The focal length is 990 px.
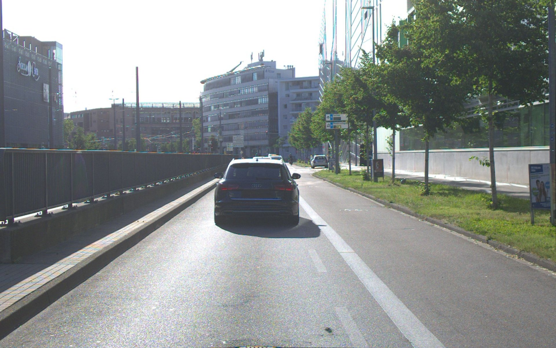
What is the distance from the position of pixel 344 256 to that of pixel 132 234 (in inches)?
157

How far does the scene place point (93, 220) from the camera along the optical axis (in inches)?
694

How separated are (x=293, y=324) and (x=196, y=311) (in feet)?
4.17

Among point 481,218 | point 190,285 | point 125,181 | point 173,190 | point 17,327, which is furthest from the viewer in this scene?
point 173,190

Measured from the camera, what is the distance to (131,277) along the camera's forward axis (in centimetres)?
1224

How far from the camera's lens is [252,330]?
868 cm

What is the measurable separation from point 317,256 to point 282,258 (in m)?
0.54

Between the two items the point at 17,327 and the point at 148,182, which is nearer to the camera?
the point at 17,327

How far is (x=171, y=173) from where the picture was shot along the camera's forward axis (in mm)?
32801

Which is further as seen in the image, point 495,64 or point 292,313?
point 495,64

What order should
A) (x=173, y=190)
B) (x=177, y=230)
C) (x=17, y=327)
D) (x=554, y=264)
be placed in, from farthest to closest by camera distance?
(x=173, y=190)
(x=177, y=230)
(x=554, y=264)
(x=17, y=327)

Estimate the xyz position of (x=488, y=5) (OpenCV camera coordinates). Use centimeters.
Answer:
(501, -387, 2347)

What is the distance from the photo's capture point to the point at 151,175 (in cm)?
2742

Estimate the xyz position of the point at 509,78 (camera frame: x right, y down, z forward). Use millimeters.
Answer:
(5534, -2160, 23486)

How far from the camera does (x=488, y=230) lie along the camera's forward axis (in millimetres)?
18072

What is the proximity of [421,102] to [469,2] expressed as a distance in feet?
35.7

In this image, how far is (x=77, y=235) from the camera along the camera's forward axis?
52.7ft

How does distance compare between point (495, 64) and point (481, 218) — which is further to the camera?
point (495, 64)

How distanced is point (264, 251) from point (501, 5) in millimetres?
11294

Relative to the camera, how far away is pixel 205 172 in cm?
4788

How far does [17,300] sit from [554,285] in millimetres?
6188

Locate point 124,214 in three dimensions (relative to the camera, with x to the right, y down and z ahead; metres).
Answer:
(-3.25, 0.94, 21.30)

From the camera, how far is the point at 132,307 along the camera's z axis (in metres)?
9.83
